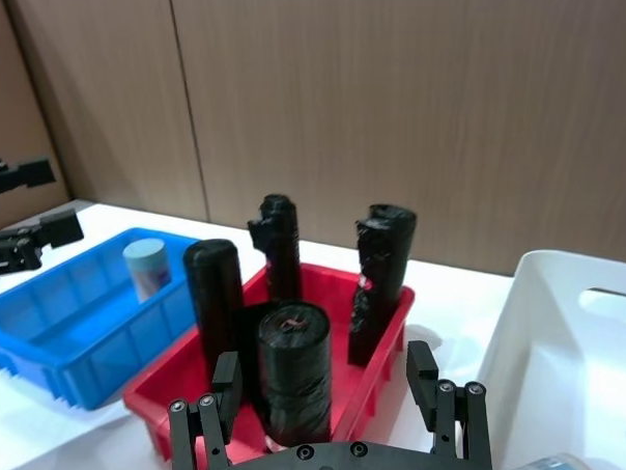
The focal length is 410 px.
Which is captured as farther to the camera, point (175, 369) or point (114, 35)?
point (114, 35)

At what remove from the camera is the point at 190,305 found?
49.7cm

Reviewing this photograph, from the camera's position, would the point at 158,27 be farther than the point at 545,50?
Yes

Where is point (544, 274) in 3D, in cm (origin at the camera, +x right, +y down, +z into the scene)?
(23.2, 4.0, 40.6)

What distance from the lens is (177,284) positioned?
46.4 centimetres

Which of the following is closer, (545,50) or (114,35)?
(545,50)

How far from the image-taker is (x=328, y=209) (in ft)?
2.163

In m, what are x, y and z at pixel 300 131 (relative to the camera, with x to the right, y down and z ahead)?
(-0.020, -0.158, 0.621)

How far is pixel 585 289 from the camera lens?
394 mm

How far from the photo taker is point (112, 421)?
0.384 m

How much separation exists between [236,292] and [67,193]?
2.514ft

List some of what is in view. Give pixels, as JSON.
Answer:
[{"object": "swab tub", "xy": [549, 467]}]

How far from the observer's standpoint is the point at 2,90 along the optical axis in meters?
0.760

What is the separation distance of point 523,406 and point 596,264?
5.92 inches

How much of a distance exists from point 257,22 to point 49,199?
0.622 meters

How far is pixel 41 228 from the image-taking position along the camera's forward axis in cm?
24.3

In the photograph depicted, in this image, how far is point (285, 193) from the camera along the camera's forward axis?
0.681 meters

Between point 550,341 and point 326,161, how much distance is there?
377 mm
